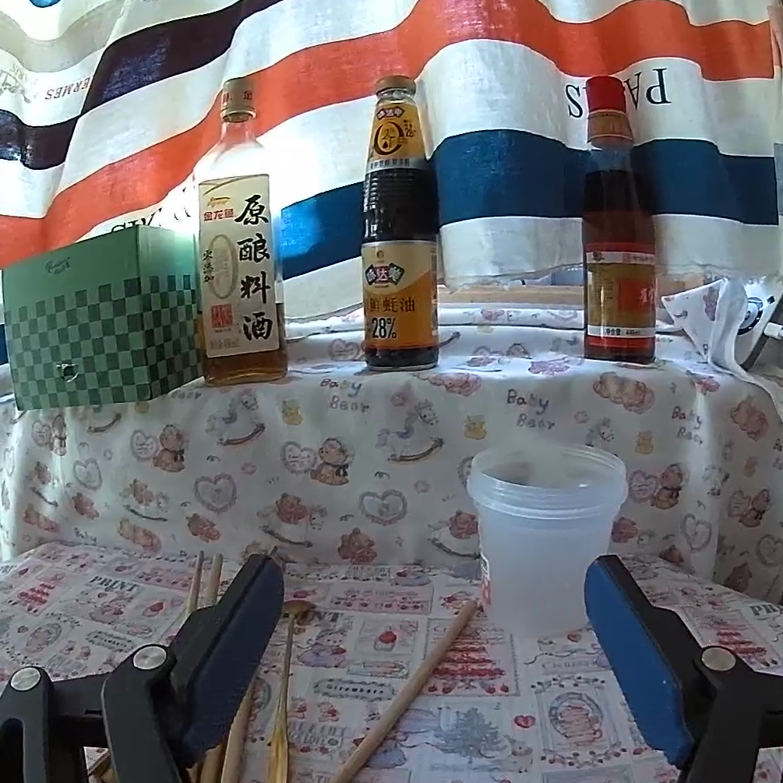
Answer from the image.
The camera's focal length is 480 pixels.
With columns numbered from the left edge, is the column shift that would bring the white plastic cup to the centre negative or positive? negative
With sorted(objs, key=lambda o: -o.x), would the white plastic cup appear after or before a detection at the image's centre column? before
